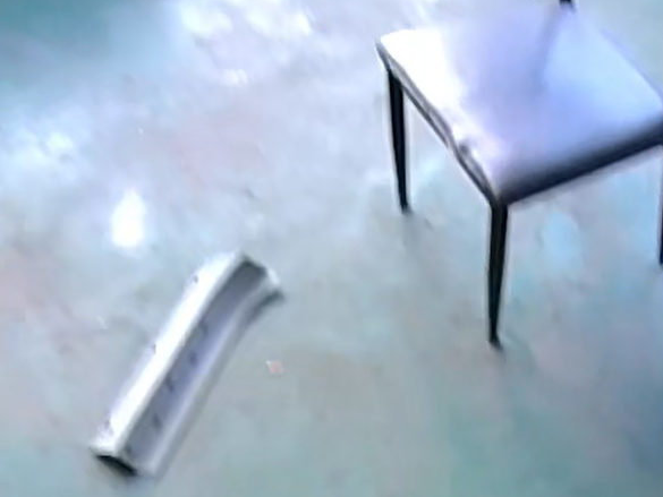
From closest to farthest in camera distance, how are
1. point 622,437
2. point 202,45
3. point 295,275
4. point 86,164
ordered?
point 622,437 < point 295,275 < point 86,164 < point 202,45

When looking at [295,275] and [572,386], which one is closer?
[572,386]

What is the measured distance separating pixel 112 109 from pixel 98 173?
0.231 meters

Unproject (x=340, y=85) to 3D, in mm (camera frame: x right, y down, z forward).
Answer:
(33, -416, 2323)

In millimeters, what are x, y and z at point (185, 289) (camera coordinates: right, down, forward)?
(-304, 92, 1947)

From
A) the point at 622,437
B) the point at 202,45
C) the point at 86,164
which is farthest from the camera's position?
the point at 202,45

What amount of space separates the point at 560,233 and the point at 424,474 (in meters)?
0.682

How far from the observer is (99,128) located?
2.306 metres

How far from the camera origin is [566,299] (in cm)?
177.6

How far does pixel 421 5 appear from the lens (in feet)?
8.088

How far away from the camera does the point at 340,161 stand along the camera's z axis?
2146 millimetres

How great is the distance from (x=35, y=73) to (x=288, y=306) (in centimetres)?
107.4

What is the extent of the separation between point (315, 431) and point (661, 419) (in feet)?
2.210

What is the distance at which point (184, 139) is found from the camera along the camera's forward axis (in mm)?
2274

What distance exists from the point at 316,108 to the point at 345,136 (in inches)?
5.48

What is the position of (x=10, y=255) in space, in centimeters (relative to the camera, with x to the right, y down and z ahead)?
(-68.6, 2.4, 207.4)

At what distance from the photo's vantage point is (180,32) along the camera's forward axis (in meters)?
2.560

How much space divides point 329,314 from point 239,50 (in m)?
0.948

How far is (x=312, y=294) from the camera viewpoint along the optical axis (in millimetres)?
1877

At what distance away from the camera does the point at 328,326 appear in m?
1.815

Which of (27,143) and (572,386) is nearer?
(572,386)

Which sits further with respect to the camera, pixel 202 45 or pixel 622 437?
pixel 202 45

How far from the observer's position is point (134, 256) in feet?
6.661
